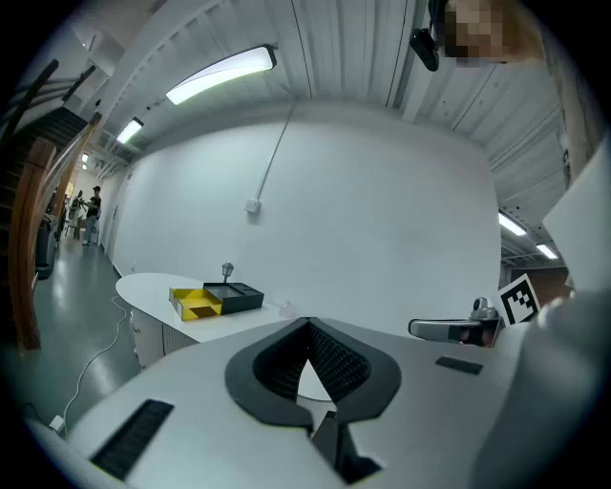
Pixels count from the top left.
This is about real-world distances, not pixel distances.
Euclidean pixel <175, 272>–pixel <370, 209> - 1633 millimeters
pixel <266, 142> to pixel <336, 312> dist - 1354 millimeters
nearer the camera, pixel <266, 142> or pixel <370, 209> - pixel <370, 209>
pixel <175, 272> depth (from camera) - 1015 millimeters
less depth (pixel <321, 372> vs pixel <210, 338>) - pixel <321, 372>
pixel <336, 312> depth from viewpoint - 763 millimeters
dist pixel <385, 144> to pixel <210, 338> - 1451 millimeters
